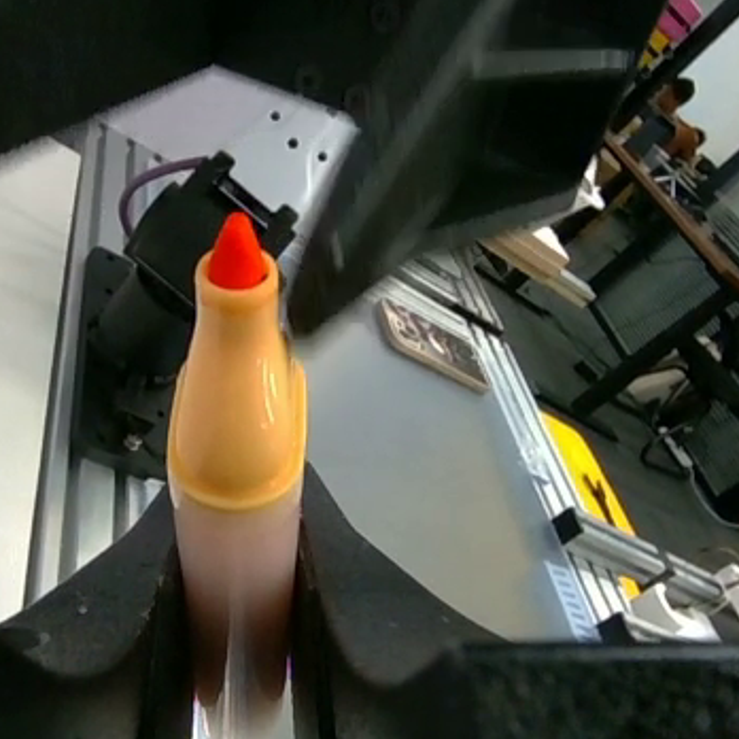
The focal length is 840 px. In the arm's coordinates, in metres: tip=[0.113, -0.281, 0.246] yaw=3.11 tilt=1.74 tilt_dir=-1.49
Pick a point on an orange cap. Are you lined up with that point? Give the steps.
Orange cap: at (238, 258)
Where the gripper would land if lowered straight down: (238, 481)
Gap right in the picture ≈ -0.036 m
Gap up in the picture ≈ -0.038 m (as if seen from straight overhead; perspective puts the point's pixel above the landing spot)
Picture right, in the arm's axes = (cos(yaw), sin(yaw)) = (cos(3.11), sin(3.11)) = (-1.000, 0.032)
Picture up, in the arm's axes = (-sin(yaw), cos(yaw)) = (-0.032, -1.000)
Move = gap right × picture right + gap up × picture up = -0.036 × (-1.000, 0.032) + (-0.038) × (-0.032, -1.000) = (0.037, 0.037) m
New position = tip + move = (0.113, -0.281) + (0.037, 0.037) = (0.150, -0.244) m
Length of the move = √(0.037² + 0.037²) = 0.052 m
Lined up (within 0.02 m)? 0.052 ≥ 0.02, so no
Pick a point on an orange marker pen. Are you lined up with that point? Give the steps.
Orange marker pen: at (238, 425)
Where the gripper would land if lowered straight down: (238, 481)
Gap right in the picture ≈ -0.028 m
Gap up in the picture ≈ -0.044 m (as if seen from straight overhead; perspective puts the point's pixel above the landing spot)
Picture right, in the arm's axes = (cos(yaw), sin(yaw)) = (cos(3.11), sin(3.11)) = (-1.000, 0.032)
Picture up, in the arm's axes = (-sin(yaw), cos(yaw)) = (-0.032, -1.000)
Move = gap right × picture right + gap up × picture up = -0.028 × (-1.000, 0.032) + (-0.044) × (-0.032, -1.000) = (0.029, 0.043) m
New position = tip + move = (0.113, -0.281) + (0.029, 0.043) = (0.142, -0.238) m
Length of the move = √(0.029² + 0.043²) = 0.052 m
Lined up (within 0.02 m)? 0.052 ≥ 0.02, so no
